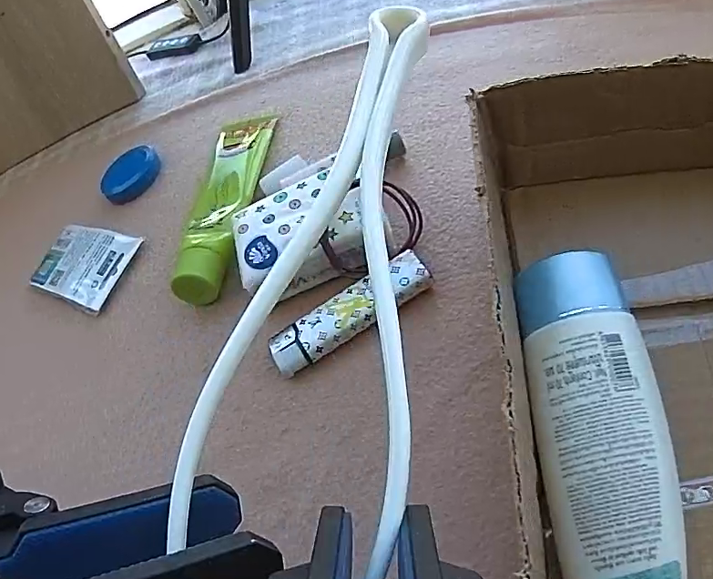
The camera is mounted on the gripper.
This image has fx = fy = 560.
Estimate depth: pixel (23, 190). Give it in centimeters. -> 48.3 centimeters
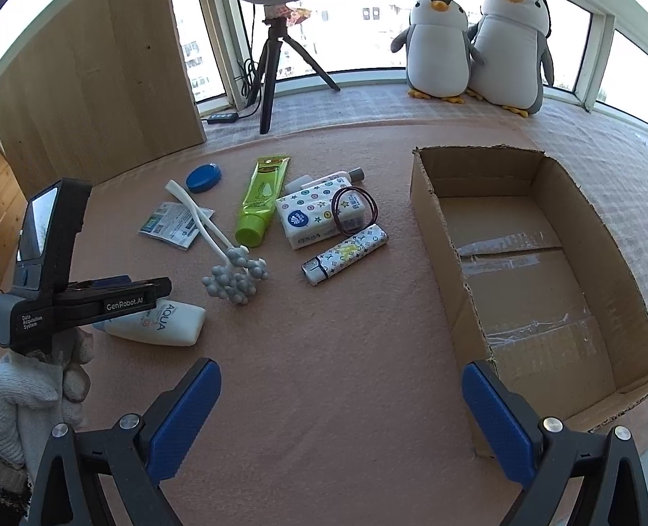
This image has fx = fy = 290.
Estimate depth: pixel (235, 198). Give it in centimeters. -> 33.3 centimeters
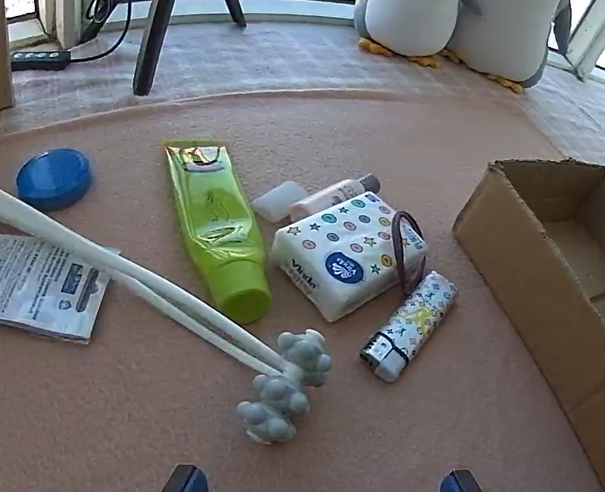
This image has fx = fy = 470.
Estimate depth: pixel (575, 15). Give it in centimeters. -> 74.5 centimeters
